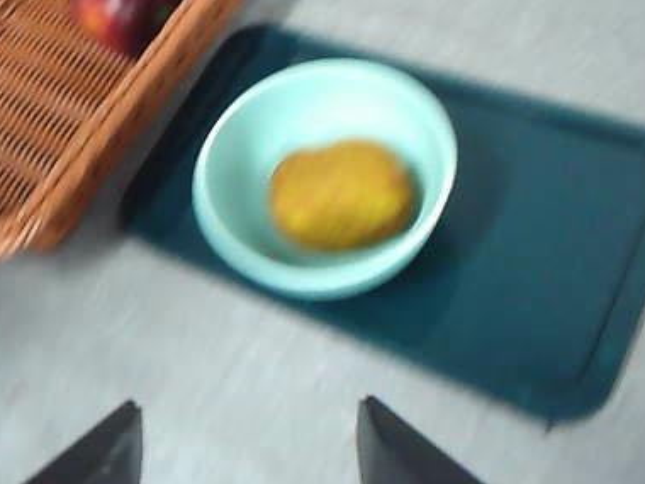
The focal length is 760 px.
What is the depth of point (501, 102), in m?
0.410
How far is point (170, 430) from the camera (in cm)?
37.7
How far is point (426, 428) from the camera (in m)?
0.349
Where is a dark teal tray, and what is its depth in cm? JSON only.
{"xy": [521, 301], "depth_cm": 36.2}
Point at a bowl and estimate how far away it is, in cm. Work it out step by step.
Position in the image: (321, 102)
Edges: (268, 288), (379, 64)
Apparent span = √((379 - 268)² + (288 - 64)²) = 250 px
Real span ≈ 12.3 cm
Depth = focal length × real span / apparent span = 760 × 12.3 / 250 = 37.4 cm
